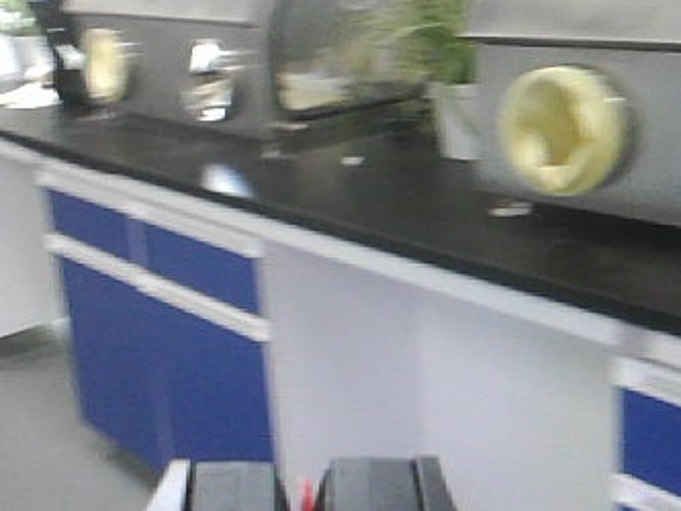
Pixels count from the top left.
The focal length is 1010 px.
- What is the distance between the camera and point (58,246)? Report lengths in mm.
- about 2135 millimeters
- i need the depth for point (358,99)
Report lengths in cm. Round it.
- about 184 centimeters
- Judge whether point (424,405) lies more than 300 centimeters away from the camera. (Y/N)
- N
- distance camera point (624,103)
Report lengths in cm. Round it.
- about 113 centimeters
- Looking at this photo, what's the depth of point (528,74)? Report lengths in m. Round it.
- about 1.21 meters
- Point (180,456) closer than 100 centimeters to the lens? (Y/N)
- N
